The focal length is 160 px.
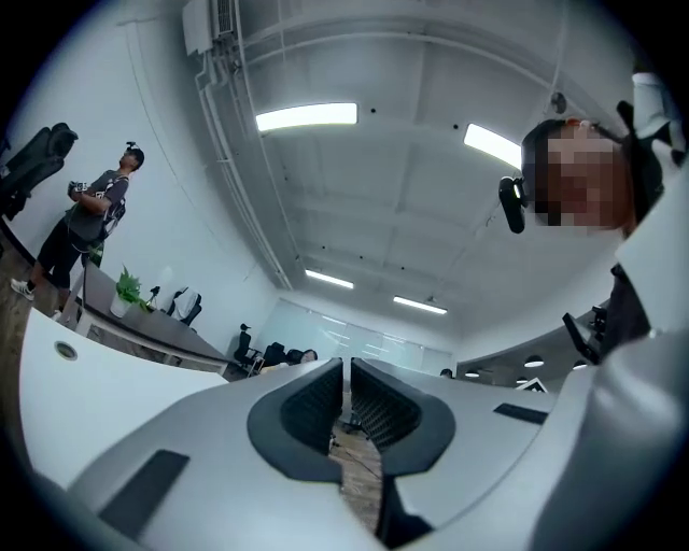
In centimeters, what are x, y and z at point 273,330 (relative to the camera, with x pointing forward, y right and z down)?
(425.2, -206.8, 152.5)

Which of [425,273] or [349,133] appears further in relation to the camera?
[425,273]

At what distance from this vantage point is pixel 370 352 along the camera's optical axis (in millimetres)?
3933

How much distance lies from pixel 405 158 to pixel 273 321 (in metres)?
4.906

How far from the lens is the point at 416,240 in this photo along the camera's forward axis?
322.5cm

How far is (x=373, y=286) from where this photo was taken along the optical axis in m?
4.887

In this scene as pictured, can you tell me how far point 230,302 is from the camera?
3.268m

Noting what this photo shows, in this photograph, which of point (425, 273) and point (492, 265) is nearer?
point (492, 265)

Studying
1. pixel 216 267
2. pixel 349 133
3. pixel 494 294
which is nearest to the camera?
pixel 349 133

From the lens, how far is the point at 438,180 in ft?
7.032

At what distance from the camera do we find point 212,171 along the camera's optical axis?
201.8 cm

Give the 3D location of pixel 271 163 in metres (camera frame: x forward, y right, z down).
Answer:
(2.691, -1.504, -2.283)

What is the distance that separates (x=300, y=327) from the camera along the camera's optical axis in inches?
170.02

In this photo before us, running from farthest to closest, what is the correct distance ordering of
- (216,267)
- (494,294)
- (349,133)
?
(494,294) > (216,267) > (349,133)

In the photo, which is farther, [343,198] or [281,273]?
[281,273]

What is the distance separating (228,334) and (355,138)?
4808 mm

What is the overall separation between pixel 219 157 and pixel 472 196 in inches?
157.93

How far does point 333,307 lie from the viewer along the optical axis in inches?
183.48

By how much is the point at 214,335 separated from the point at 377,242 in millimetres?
4261

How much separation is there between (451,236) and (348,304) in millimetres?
3188

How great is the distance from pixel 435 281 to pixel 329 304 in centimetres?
298.6

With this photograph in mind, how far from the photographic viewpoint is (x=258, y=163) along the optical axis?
247.2 cm

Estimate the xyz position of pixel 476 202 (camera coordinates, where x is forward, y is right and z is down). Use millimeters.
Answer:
(2140, 2133, -1231)
